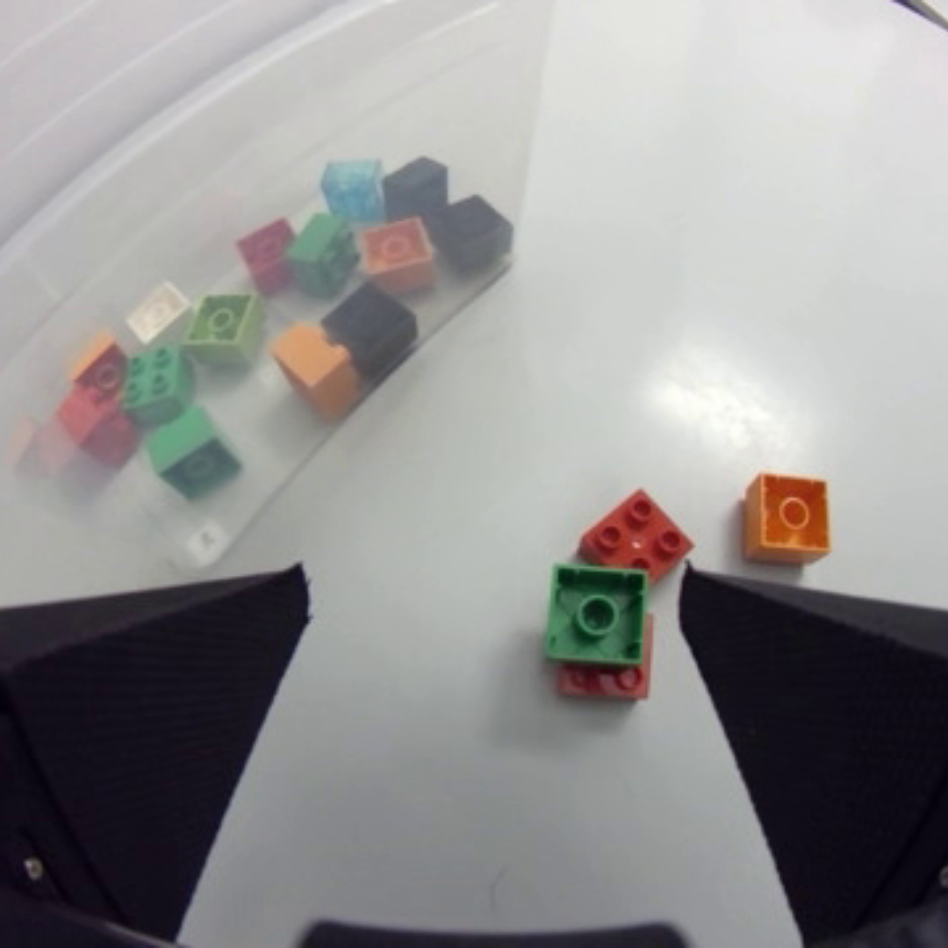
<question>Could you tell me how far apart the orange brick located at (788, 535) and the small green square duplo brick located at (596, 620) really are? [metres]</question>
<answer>That's roughly 0.088 m.</answer>
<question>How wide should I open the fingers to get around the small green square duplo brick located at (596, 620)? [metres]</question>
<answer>Looks like 0.033 m.</answer>
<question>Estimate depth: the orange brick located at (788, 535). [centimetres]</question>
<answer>That's 21.6 cm.</answer>
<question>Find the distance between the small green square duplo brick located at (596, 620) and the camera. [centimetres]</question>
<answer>Around 19.7 cm.</answer>
